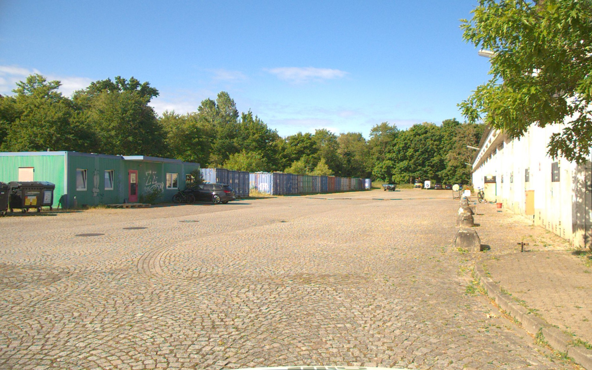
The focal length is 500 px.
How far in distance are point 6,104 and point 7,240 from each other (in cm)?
7233

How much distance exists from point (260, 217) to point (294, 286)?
624 inches

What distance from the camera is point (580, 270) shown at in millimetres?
7691

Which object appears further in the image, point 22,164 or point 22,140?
point 22,140

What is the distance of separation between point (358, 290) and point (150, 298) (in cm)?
291

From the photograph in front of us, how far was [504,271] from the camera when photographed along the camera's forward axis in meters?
7.84

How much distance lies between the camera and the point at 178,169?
127 ft

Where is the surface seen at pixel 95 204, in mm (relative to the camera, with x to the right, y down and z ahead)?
(-11978, 1233, 29038)

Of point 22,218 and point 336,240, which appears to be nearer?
point 336,240

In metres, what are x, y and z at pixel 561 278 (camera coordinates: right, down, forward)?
(3.76, 1.33, 7.18)

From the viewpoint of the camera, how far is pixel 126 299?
6.62m

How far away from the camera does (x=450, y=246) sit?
11.1 meters

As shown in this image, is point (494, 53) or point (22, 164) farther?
point (22, 164)

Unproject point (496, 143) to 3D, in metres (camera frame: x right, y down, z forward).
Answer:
(12.98, -2.45, 33.04)

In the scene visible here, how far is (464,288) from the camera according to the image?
7.30 metres

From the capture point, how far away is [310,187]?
74202 mm

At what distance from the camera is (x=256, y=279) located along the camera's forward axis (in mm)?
7906

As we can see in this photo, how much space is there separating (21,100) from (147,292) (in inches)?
3123

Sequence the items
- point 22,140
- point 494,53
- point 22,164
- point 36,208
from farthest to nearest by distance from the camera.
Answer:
1. point 22,140
2. point 22,164
3. point 36,208
4. point 494,53

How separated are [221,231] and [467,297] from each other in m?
11.0

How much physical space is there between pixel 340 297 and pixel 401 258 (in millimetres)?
3312

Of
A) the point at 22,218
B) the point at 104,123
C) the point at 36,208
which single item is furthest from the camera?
the point at 104,123

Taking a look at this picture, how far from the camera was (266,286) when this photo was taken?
7409 millimetres
